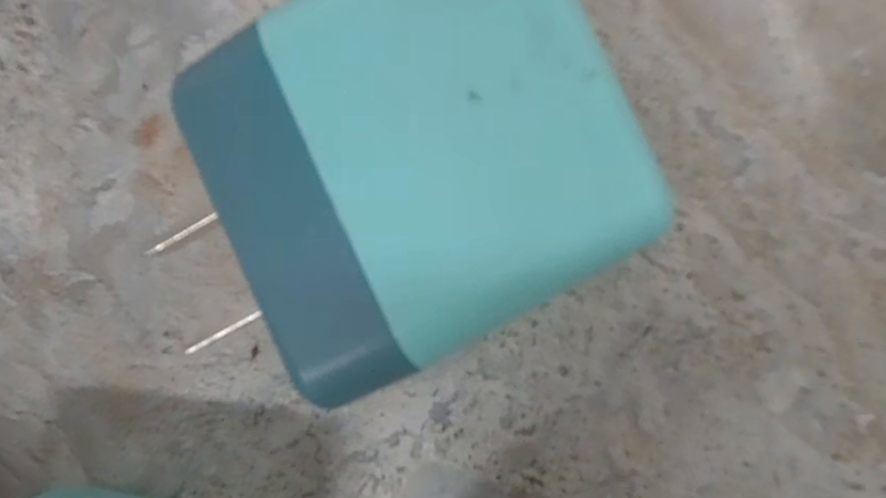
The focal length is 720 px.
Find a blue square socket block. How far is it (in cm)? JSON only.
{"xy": [415, 139], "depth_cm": 8.1}
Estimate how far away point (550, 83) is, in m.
0.08
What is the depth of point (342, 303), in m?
0.08
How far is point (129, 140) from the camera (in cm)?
11.6
